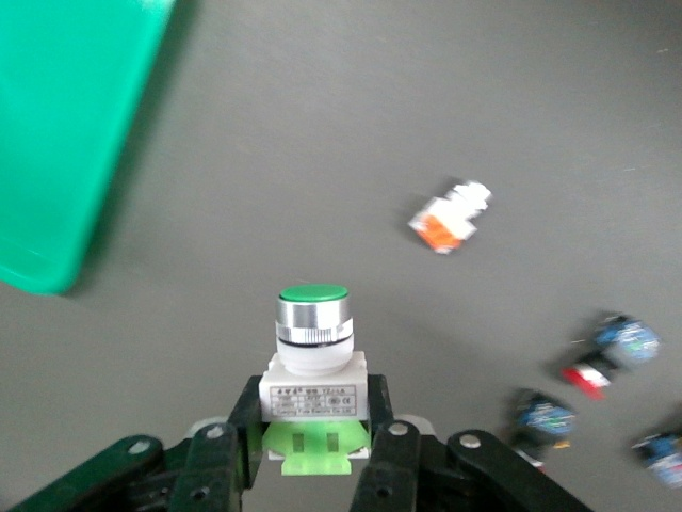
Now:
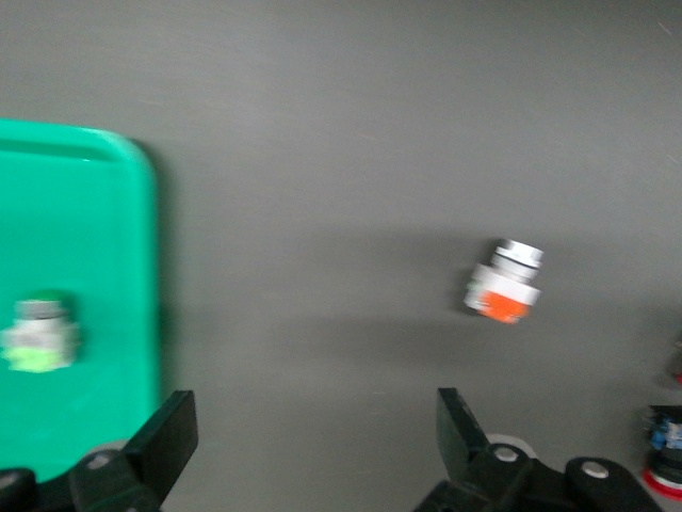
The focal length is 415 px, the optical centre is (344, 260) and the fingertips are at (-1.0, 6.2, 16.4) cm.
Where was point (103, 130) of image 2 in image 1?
out of view
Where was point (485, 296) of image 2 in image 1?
[428, 218]
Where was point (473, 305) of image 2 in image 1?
[415, 226]
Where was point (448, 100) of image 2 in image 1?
[462, 40]
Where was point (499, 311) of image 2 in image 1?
[435, 236]
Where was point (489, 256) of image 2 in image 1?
[445, 191]
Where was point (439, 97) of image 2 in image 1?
[456, 34]
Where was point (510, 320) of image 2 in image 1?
[442, 251]
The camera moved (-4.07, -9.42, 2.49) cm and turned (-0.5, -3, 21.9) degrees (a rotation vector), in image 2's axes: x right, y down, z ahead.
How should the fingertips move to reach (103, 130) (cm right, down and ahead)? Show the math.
Match in image 1: out of view, so can't triangulate
Depth by eye ≈ 30.0 cm
Right of the camera ≈ -17.6 cm
Down from the camera ≈ -9.5 cm
Offset = (right, down, depth) - fingertips = (-17.6, -9.5, 30.0) - (-1.0, 6.2, 16.4) = (-16.6, -15.7, 13.6) cm
Is that point where the fingertips would close? no
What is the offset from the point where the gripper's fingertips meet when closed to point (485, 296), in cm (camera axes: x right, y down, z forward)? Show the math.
Match in image 1: (428, 218)
Lens distortion: small
Corrected for the turn = (428, 218) rotated by (0.5, 3, -21.9) degrees = (428, 181)
Parallax in y = 181 - 296 = -115 px
Pixels from centre = 181 - 260 = -79 px
Depth = (focal length × move down - pixels from centre × move ahead) / parallax = (415 × (-9.42) - (-79) × 2.49) / (-115) = (-3909.3 - (-196.71)) / (-115) = -3712.59 / (-115) = 32.3 cm
Right of the camera = (x - centre x) × depth / focal length = (485 - 344) × 32.3 / 415 = 11.0 cm
Down from the camera = (y - centre y) × depth / focal length = (296 - 260) × 32.3 / 415 = 2.8 cm
Offset = (right, down, depth) - fingertips = (11.0, 2.8, 32.3) - (-1.0, 6.2, 16.4) = (12.0, -3.4, 15.9) cm
Is that point where the fingertips would close? no
